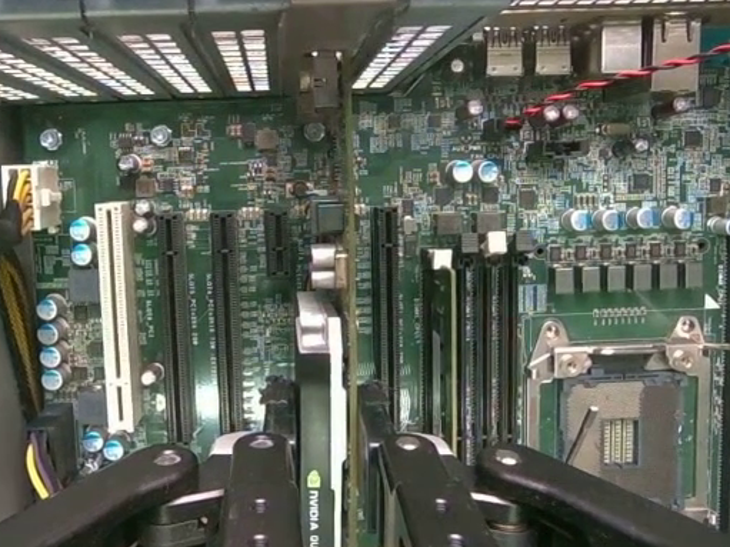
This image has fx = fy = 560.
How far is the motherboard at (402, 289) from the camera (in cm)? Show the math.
True size ≈ 27.1 cm
Endpoints: (42, 301), (727, 279)
Size in the image = √((727 - 42)² + (301 - 279)²) = 685 px
Distance from the camera = focal length · true size / size in the image = 560 · 27.1 / 685 = 22.2 cm
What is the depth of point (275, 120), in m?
0.217
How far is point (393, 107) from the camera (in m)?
0.217
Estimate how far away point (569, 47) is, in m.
0.201
